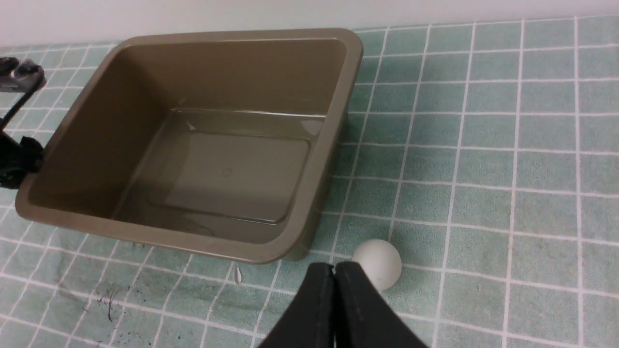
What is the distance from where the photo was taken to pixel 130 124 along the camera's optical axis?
1.703 ft

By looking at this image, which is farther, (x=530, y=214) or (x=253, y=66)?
(x=253, y=66)

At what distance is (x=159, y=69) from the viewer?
507 mm

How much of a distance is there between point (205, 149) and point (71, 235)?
0.625 feet

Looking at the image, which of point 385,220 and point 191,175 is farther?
point 191,175

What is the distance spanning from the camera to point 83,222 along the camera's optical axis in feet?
1.25

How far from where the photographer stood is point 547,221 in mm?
352

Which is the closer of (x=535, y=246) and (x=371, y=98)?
(x=535, y=246)

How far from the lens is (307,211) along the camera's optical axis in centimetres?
31.5

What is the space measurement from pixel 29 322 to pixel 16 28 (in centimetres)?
51.5

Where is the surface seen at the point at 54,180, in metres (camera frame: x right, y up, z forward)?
(-0.269, 0.001, 0.450)

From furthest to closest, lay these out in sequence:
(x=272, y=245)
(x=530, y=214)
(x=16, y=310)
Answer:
(x=16, y=310)
(x=530, y=214)
(x=272, y=245)

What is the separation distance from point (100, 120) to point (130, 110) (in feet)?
0.13

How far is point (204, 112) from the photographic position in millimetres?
543

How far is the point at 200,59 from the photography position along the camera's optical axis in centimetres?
47.2

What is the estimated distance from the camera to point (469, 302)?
337mm

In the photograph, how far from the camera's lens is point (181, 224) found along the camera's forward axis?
0.47m

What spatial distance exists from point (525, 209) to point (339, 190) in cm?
16.3

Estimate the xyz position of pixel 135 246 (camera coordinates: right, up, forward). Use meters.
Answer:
(-0.200, -0.070, 0.479)

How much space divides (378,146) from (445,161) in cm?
6.7

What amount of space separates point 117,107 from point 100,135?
3.9 centimetres

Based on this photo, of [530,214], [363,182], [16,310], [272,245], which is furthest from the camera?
[16,310]

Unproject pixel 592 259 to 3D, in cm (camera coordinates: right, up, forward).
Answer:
(20.3, -5.8, 32.7)
